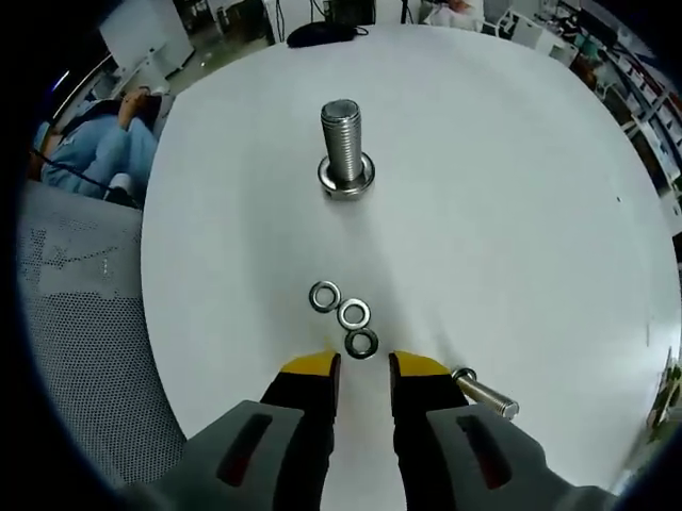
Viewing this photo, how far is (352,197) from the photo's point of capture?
14.6 centimetres

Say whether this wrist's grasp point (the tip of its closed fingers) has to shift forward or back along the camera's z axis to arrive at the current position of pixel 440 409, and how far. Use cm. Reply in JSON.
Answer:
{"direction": "back", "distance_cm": 6.7}

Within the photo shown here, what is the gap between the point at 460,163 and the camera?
15.7 cm

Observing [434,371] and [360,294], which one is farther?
[360,294]

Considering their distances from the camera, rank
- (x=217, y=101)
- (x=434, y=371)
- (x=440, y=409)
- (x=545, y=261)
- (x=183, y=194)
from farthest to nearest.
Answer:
(x=217, y=101) > (x=183, y=194) > (x=545, y=261) > (x=434, y=371) > (x=440, y=409)

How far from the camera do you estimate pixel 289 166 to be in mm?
160

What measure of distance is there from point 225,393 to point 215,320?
0.175 ft

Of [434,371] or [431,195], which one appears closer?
[434,371]

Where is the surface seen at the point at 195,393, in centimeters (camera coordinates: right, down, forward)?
(-12.5, 10.7, 11.3)

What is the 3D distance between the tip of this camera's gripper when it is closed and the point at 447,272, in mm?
63

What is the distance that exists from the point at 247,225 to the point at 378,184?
98 millimetres

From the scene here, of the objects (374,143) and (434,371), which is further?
(374,143)

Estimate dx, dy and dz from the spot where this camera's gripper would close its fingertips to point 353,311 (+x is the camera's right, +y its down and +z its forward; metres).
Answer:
(-0.014, -0.022, 0.002)

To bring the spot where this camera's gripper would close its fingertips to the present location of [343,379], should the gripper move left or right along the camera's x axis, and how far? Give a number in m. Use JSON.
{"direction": "left", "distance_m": 0.020}

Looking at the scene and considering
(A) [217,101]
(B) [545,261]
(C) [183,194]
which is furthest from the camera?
(A) [217,101]

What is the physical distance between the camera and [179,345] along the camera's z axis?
0.405ft

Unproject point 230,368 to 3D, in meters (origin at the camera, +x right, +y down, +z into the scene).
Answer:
(-0.086, 0.078, 0.120)

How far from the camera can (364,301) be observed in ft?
0.430

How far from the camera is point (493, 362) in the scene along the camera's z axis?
116mm

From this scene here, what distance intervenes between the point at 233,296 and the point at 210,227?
6.1 centimetres

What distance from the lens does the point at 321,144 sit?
6.48 inches

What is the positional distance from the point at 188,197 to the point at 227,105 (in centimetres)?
13.3

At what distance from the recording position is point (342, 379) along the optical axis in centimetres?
11.9

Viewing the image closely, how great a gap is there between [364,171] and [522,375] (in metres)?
0.181

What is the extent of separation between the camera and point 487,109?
7.06 inches

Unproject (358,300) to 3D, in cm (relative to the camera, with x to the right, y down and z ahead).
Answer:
(0.0, 2.7, 13.0)

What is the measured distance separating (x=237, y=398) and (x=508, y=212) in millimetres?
241
